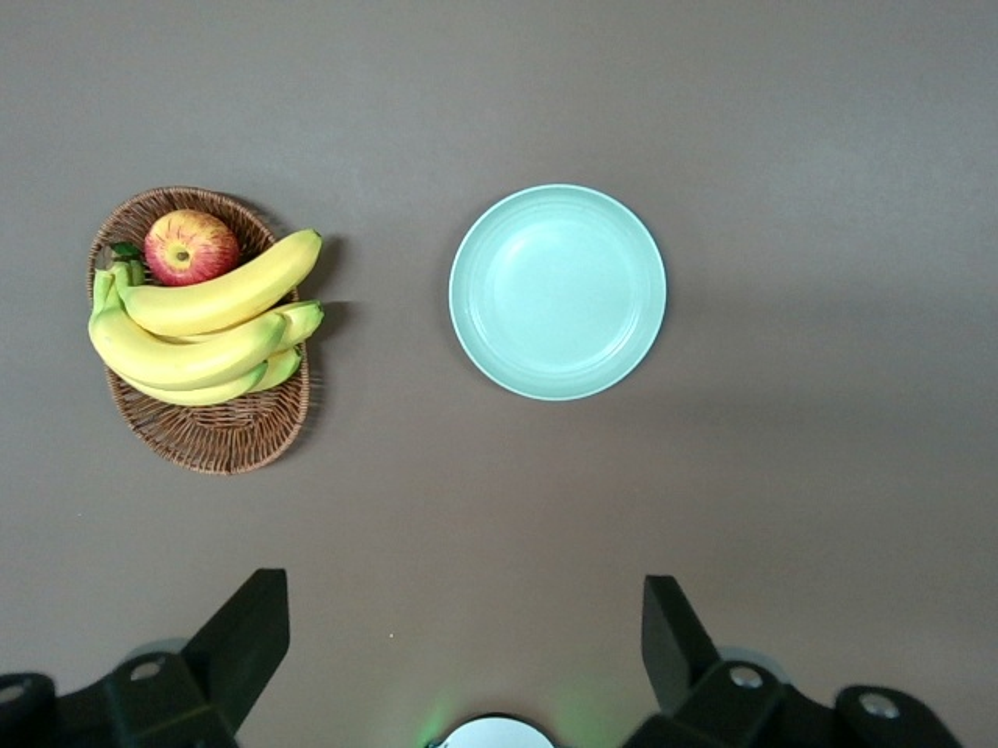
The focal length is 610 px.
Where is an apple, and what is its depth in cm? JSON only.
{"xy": [192, 248], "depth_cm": 51.6}
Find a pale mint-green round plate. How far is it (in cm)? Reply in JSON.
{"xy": [559, 271], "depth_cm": 57.1}
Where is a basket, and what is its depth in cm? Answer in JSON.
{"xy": [234, 437], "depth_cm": 62.0}
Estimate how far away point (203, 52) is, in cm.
54.1
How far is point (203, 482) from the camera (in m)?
0.650
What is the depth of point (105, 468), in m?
0.651
